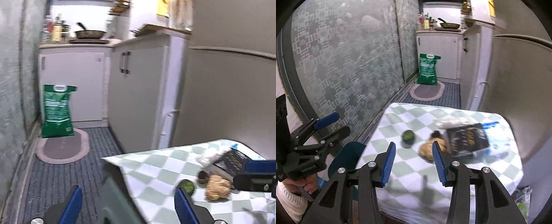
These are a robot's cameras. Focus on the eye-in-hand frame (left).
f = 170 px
Give me the range from the camera to the tan wad at (217, 187). No need to be exact.
Answer:
approx. 199 mm
From where the camera stands, is the fridge at (242, 70) or the black packet at (232, 162) closer?
Answer:
the black packet
Am I right that the surface at (87, 109) is closer to the camera than the surface at (26, 216), or not?
Answer:
no
